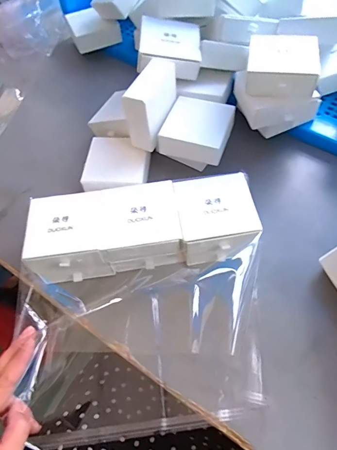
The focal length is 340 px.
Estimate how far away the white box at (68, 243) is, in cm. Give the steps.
Edges: (23, 263), (109, 264)
Real size ~ 11.0 cm
Size in the image = sqrt((109 - 23)**2 + (264 - 263)**2) = 86 px
Distance = focal length * real size / size in the image = 340 * 11.0 / 86 = 43.5 cm
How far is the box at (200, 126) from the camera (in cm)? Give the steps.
Edges: (163, 123), (229, 137)
Real size ~ 10.1 cm
Size in the image = sqrt((229 - 163)**2 + (137 - 123)**2) = 67 px
Distance = focal length * real size / size in the image = 340 * 10.1 / 67 = 51.3 cm
